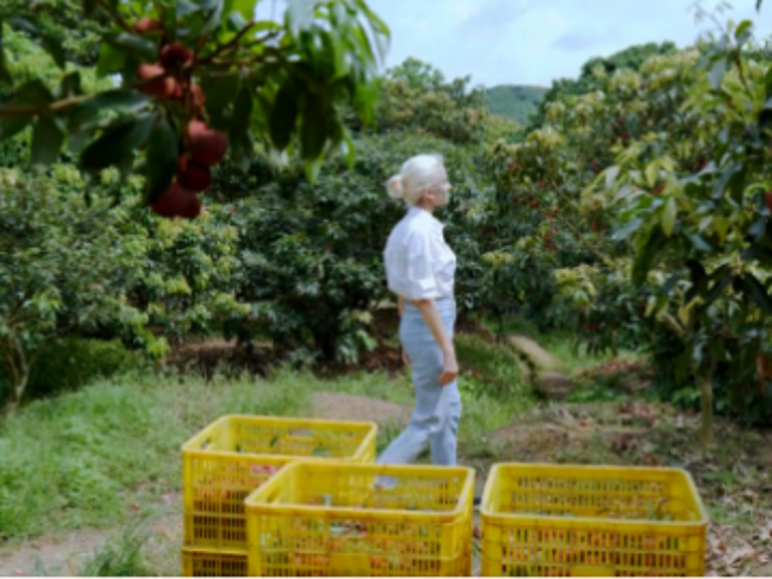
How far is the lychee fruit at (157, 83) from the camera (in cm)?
82.8
